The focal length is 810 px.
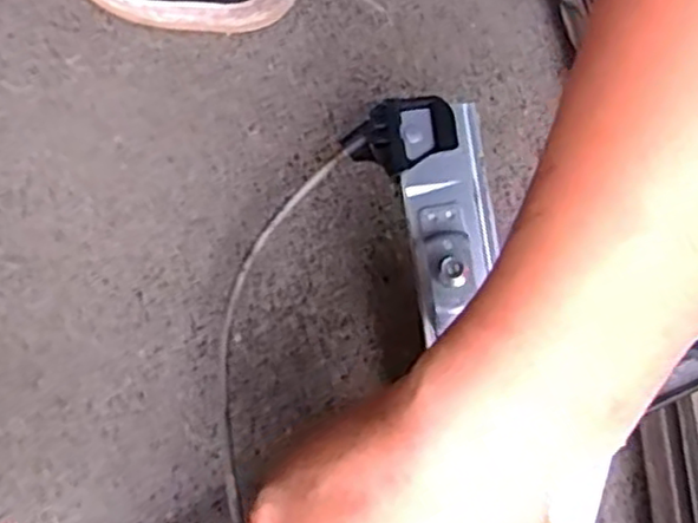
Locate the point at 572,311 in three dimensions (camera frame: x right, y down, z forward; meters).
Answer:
(0.056, 0.012, 0.200)

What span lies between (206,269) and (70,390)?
0.09 m

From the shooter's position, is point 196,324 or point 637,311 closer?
point 637,311

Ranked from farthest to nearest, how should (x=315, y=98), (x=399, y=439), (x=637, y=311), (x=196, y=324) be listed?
(x=315, y=98)
(x=196, y=324)
(x=399, y=439)
(x=637, y=311)

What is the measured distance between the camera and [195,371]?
16.16 inches

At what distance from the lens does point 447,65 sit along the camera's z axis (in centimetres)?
46.2

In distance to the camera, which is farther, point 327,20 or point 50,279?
point 327,20

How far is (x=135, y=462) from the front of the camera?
398 mm

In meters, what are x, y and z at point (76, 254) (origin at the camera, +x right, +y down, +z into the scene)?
(-0.143, -0.004, 0.438)

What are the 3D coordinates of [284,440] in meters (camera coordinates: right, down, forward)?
(-0.030, 0.085, 0.394)

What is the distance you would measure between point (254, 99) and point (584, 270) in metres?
0.30

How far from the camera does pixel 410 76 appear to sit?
46.2cm

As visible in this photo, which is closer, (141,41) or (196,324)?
(196,324)

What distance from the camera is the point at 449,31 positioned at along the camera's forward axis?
18.53 inches

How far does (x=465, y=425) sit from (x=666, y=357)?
5.6 cm

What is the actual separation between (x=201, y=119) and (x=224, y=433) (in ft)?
0.58

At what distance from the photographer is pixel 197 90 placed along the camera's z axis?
0.47m

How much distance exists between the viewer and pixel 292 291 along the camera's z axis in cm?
42.1

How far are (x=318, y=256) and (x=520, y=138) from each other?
12.8cm

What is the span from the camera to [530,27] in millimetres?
466

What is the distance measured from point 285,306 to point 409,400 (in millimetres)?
191

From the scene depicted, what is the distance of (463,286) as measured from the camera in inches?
13.65

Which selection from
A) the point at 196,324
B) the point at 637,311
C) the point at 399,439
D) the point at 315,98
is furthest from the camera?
the point at 315,98
